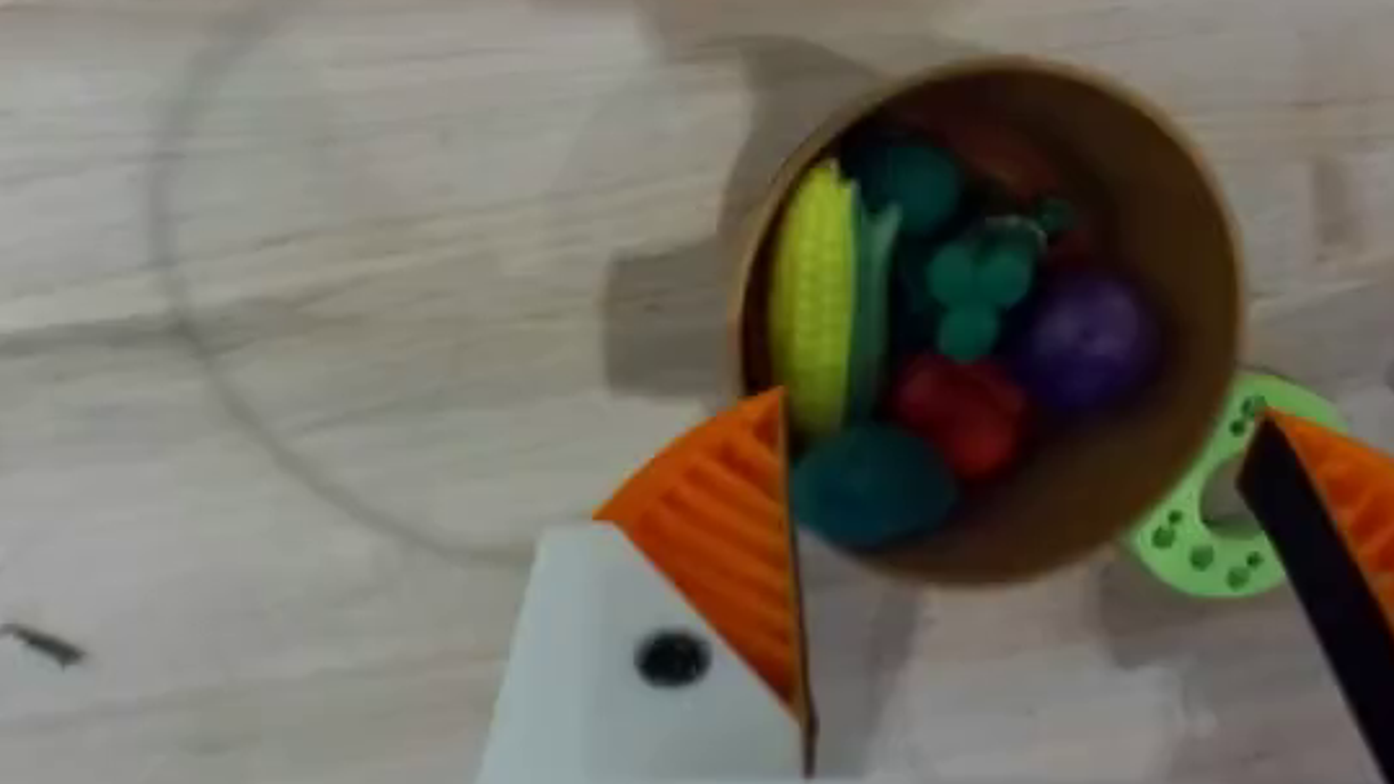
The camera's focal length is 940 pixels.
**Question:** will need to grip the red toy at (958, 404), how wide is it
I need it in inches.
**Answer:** Around 1.2 inches, I'd say.

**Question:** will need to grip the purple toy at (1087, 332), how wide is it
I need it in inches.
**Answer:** Around 1.5 inches, I'd say.

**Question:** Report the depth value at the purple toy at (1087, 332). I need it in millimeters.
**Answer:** I'd estimate 260 millimeters.

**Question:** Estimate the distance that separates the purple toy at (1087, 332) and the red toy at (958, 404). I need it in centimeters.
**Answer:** About 4.5 centimeters, straight-line.

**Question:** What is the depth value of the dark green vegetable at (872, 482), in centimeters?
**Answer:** Depth: 27.5 centimeters.

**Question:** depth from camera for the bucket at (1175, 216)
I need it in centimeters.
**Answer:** Looks like 26.6 centimeters.

